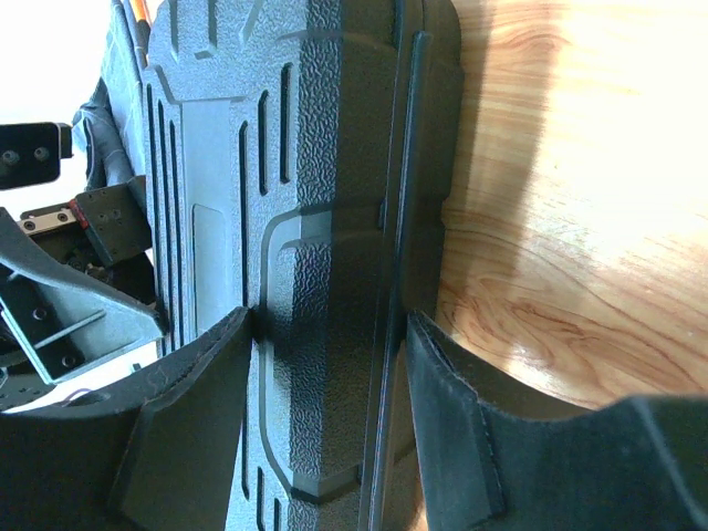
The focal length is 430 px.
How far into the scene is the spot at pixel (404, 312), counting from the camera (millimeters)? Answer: approximately 145 mm
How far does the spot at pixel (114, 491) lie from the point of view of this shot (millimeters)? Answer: approximately 61 mm
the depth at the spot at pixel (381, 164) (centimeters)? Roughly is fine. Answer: approximately 12 cm
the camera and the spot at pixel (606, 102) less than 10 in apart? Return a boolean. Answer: true
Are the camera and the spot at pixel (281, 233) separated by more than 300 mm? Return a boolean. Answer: false
